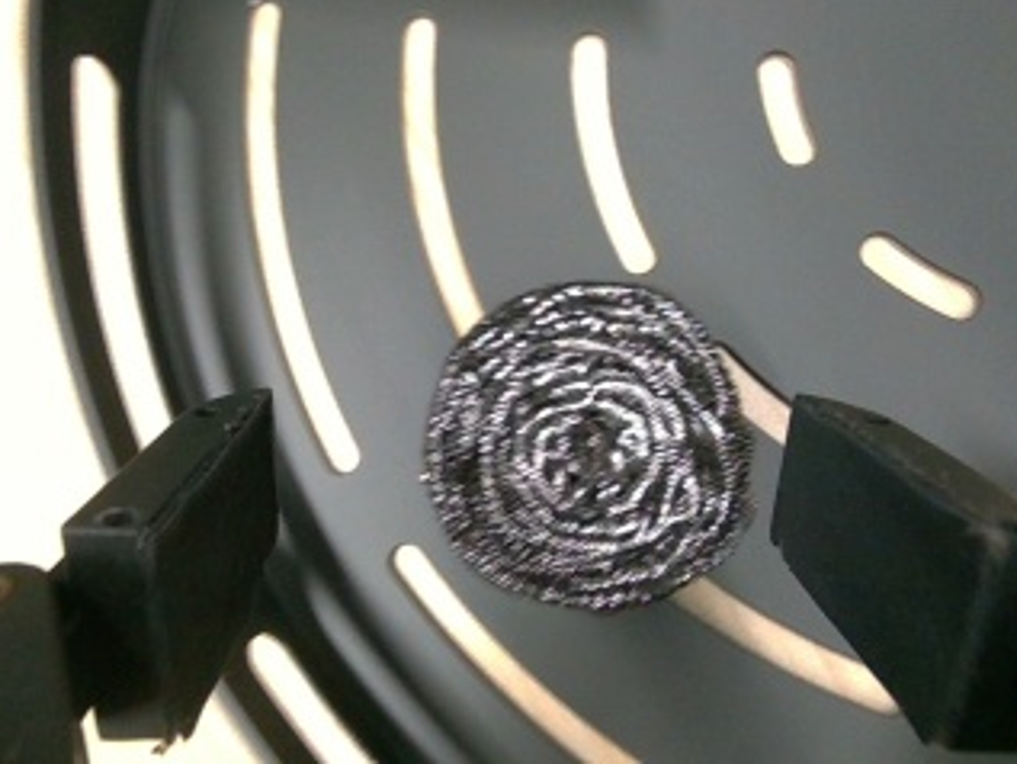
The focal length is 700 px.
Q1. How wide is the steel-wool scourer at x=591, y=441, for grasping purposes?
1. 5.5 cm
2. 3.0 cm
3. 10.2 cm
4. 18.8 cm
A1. 1. 5.5 cm

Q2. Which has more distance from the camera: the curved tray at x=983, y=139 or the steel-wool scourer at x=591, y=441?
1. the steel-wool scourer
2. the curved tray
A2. 2. the curved tray

